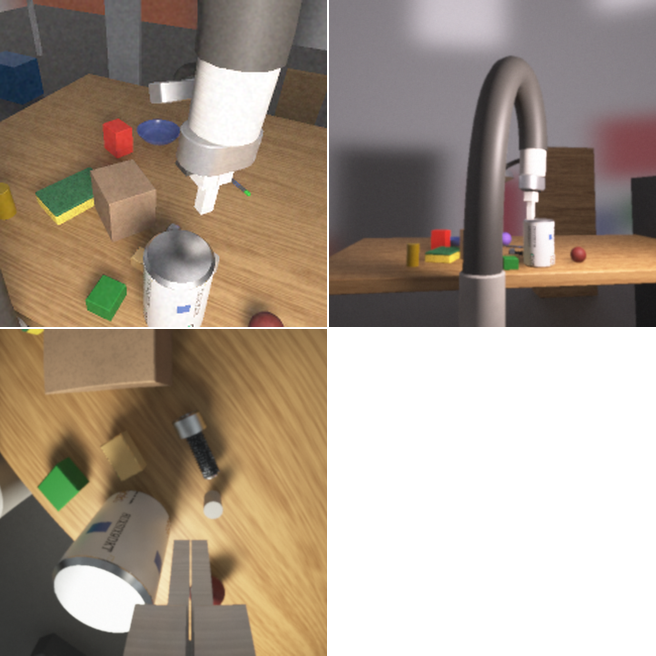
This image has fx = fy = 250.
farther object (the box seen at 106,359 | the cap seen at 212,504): cap
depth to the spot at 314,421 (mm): 183
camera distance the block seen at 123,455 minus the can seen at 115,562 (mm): 64
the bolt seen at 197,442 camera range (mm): 190
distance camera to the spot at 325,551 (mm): 232
